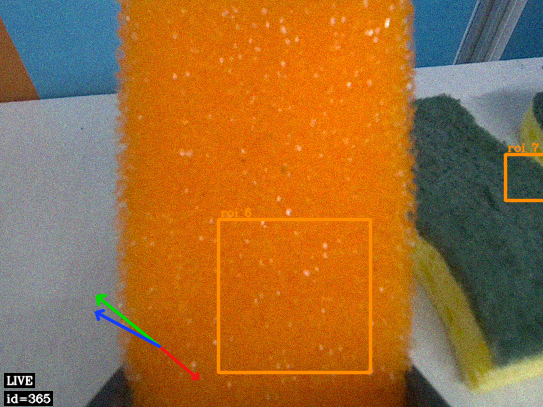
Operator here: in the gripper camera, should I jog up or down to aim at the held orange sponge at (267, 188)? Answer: up
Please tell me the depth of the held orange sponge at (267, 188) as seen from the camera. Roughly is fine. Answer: around 3 in
